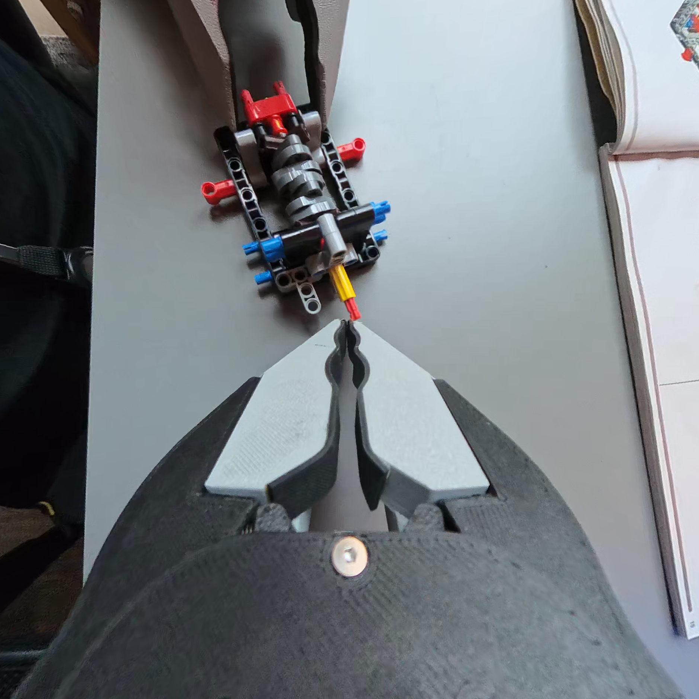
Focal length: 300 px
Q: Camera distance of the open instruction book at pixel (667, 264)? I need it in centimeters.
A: Roughly 16.8 centimeters
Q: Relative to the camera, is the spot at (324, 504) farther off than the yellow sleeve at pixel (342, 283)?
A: Yes
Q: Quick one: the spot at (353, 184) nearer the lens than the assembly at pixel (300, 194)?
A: No
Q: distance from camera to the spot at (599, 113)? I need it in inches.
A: Roughly 7.0 inches
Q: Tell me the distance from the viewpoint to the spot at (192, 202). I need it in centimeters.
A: Roughly 15.7 centimeters
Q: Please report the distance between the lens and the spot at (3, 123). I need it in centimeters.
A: Roughly 15.9 centimeters
